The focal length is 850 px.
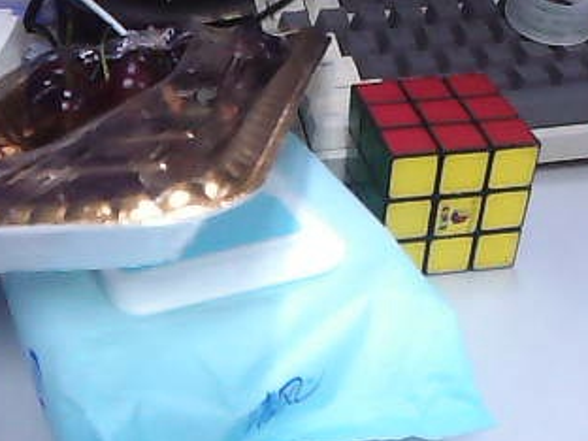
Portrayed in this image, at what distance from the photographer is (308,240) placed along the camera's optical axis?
0.904 feet

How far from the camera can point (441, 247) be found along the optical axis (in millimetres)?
322

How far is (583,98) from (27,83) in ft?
0.771

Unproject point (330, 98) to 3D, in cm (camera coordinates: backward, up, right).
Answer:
(-37.7, 5.3, 1.6)

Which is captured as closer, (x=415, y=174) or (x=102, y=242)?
(x=102, y=242)

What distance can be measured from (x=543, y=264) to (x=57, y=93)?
197mm

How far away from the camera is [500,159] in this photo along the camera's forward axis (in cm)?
29.5

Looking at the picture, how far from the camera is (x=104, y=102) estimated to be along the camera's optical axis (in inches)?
11.77

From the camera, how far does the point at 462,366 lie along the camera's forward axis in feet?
0.829

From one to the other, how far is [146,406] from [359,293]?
73 mm

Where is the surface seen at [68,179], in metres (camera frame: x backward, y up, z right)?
(-0.196, 0.009, -0.052)

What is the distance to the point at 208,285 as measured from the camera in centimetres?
25.8

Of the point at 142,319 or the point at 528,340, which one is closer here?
the point at 142,319

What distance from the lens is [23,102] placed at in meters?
0.297

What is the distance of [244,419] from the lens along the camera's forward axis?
0.231m

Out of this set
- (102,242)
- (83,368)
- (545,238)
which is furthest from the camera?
(545,238)

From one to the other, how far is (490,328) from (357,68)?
144mm

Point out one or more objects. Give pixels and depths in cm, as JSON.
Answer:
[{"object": "pale blue pack", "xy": [242, 391], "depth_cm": 23.4}]
